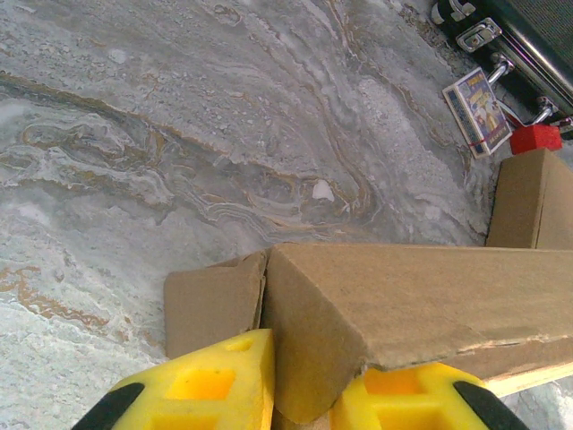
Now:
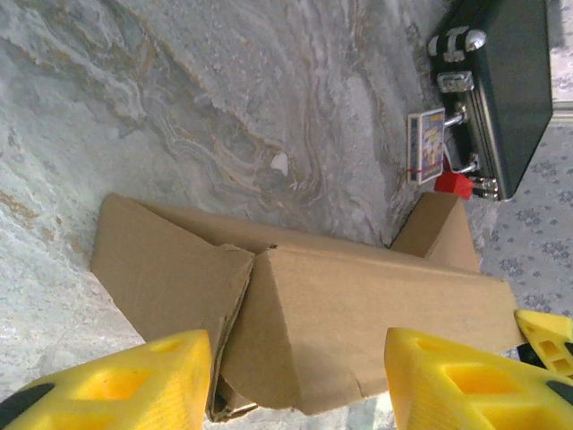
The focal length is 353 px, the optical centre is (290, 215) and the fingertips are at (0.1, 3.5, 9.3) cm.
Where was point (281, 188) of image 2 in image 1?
[333, 215]
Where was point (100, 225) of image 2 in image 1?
[164, 311]
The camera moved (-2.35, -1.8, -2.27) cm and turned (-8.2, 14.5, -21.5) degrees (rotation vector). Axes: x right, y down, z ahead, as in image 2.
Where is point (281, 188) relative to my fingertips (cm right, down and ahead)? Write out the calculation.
Same point in image 1: (333, 215)
Lens distortion: small
With the camera's turn undone = (333, 215) rotated by (8.2, -14.5, 21.5) degrees = (252, 164)
Shift in x = 252 − 281 = -29 px
Pixels from centre = 252 − 290 = -38 px
Depth = (focal length × move right − pixels from centre × move ahead) ÷ shift = (353 × (-2.35) − (-38) × (-2.27)) ÷ (-29) = (-829.55 − 86.26) ÷ (-29) = -915.81 ÷ (-29) = 31.6 cm
Right of the camera = (x − centre x) × depth ÷ focal length = (281 − 290) × 31.6 ÷ 353 = -0.8 cm
Down from the camera = (y − centre y) × depth ÷ focal length = (188 − 215) × 31.6 ÷ 353 = -2.4 cm
From the fingertips = (right, down, depth) − fingertips = (-0.8, -2.4, 31.6) − (0.1, 3.5, 9.3) = (-0.9, -5.9, 22.3) cm
Is that point where the fingertips would close? no
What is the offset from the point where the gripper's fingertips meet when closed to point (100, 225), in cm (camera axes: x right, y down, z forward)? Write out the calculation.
Same point in image 1: (164, 311)
Lens distortion: small
With the camera's turn undone = (164, 311) rotated by (8.2, -14.5, 21.5) degrees = (35, 192)
Shift in x = 35 − 100 = -65 px
Pixels from centre = 35 − 290 = -255 px
Depth = (focal length × move right − pixels from centre × move ahead) ÷ shift = (353 × (-2.35) − (-255) × (-2.27)) ÷ (-65) = (-829.55 − 578.85) ÷ (-65) = -1408.4 ÷ (-65) = 21.7 cm
Right of the camera = (x − centre x) × depth ÷ focal length = (100 − 290) × 21.7 ÷ 353 = -11.7 cm
Down from the camera = (y − centre y) × depth ÷ focal length = (225 − 215) × 21.7 ÷ 353 = 0.6 cm
From the fingertips = (right, down, depth) − fingertips = (-11.7, 0.6, 21.7) − (0.1, 3.5, 9.3) = (-11.8, -2.9, 12.4) cm
Is that point where the fingertips would close? no
